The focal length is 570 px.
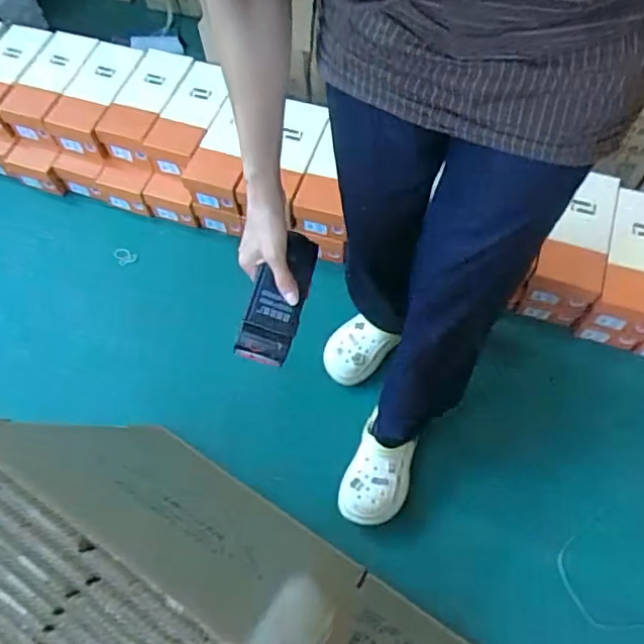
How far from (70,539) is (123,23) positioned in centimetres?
164.0

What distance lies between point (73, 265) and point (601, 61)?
1.471 m

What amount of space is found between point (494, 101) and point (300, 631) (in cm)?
89.9

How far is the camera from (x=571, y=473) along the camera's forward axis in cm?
115.4

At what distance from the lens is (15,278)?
1463mm

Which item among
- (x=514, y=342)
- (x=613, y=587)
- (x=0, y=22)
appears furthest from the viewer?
(x=0, y=22)

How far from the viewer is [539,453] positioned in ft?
3.886

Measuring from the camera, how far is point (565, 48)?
49.4 cm

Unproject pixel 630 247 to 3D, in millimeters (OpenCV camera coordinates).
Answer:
(602, -145, 1116)

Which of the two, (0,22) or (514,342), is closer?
(514,342)

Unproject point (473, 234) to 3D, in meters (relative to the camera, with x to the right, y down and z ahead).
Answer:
(0.189, -0.108, 0.709)

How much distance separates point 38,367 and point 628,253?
1.371 meters

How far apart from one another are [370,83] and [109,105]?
2.962 ft

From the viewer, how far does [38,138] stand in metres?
1.336

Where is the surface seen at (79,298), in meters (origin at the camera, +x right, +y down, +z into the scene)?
(-0.674, -0.066, 1.588)

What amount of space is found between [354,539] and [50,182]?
109.0 centimetres

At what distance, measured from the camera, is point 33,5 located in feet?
5.044

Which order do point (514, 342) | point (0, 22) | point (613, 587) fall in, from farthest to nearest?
point (0, 22), point (514, 342), point (613, 587)

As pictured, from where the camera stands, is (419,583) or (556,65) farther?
(419,583)

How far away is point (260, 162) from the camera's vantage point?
573mm

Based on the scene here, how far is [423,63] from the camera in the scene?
54.8 centimetres

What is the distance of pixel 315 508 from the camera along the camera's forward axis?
45.14 inches

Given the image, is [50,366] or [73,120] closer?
[73,120]
